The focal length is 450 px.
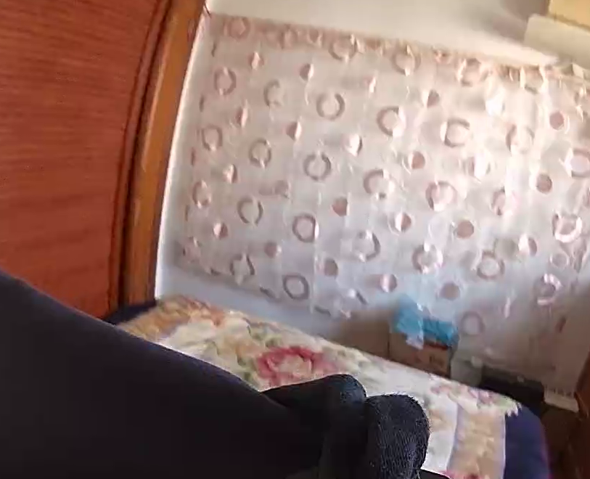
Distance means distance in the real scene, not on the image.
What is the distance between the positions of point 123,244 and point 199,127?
44.45 inches

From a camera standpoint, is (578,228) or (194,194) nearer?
(578,228)

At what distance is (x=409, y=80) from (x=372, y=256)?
0.897m

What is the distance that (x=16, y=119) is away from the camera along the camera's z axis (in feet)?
3.160

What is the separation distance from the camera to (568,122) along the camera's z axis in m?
1.809

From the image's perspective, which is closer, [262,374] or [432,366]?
[262,374]

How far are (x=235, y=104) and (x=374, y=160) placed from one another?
0.817 meters

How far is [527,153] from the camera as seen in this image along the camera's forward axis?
1896 millimetres

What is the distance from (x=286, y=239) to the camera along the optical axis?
2.343 m

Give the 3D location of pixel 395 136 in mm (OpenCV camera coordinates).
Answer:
(464, -505, 2110)

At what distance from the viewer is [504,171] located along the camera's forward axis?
6.382 feet

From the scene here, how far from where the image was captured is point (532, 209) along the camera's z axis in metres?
1.906

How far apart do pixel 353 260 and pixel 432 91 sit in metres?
0.923

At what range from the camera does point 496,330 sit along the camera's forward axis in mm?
2005

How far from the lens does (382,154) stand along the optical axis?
213.9 cm

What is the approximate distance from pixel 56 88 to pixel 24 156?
0.198m

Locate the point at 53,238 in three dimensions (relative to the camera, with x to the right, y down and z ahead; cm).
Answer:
(-71.7, -3.3, 120.3)

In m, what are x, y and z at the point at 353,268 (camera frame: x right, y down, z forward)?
(0.292, 0.142, 2.238)

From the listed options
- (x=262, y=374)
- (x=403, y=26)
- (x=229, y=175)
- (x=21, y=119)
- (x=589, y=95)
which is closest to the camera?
(x=21, y=119)

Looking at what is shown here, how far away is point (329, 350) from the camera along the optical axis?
148.3 cm

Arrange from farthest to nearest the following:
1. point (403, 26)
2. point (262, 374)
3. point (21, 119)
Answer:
1. point (403, 26)
2. point (262, 374)
3. point (21, 119)

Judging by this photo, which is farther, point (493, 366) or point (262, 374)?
point (493, 366)

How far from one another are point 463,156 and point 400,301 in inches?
30.51
